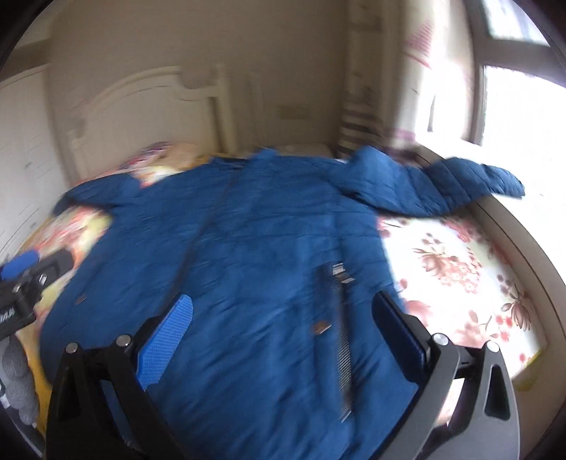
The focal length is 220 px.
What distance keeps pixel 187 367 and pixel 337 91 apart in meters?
1.334

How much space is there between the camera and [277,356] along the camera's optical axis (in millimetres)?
154

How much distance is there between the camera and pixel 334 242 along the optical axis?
0.886 ft

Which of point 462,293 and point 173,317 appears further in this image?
point 462,293

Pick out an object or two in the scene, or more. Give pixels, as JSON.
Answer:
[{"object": "bright window", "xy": [513, 106]}]

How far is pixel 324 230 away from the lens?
11.31 inches

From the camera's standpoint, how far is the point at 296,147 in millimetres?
1195

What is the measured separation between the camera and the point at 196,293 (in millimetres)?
202

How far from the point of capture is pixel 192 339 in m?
0.161

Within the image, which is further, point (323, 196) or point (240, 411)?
point (323, 196)

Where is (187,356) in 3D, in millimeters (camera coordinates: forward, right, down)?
(149, -79, 99)

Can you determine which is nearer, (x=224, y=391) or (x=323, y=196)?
(x=224, y=391)

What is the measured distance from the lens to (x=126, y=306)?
0.188 m

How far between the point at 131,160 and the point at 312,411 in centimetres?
135.3

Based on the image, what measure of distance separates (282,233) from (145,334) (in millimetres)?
224

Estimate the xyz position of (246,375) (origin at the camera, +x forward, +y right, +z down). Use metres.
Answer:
(0.141, -0.028, 0.105)

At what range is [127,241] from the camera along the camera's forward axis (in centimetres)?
29.3

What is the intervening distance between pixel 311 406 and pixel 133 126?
1741 millimetres
